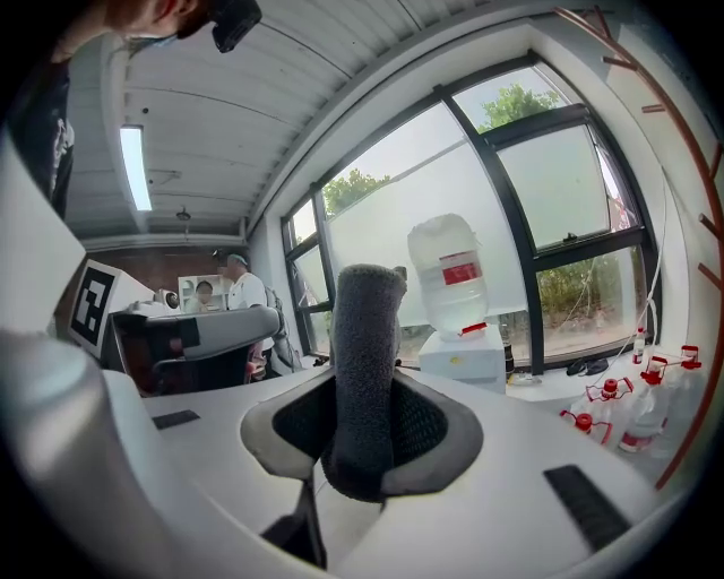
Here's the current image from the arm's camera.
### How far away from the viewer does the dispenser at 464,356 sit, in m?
The camera is separated from the dispenser at 464,356 by 0.51 meters.

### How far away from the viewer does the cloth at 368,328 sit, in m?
The camera is separated from the cloth at 368,328 by 0.08 meters.

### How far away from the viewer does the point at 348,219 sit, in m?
The camera is separated from the point at 348,219 by 1.67 meters.

